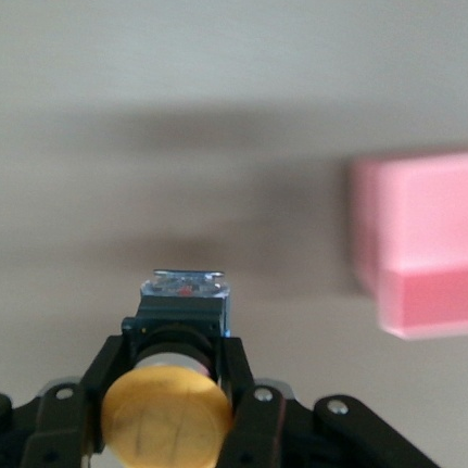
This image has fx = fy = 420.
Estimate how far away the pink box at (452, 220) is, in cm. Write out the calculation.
Real size ≈ 12.5 cm
Edge pixels: (447, 154), (463, 333)
Size in pixels = √((463 - 447)² + (333 - 154)²) = 180 px
Distance from the camera = focal length · real size / size in pixels = 420 · 12.5 / 180 = 29.2 cm
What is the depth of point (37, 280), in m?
0.323
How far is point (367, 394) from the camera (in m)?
0.358
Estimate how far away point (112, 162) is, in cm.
30.1
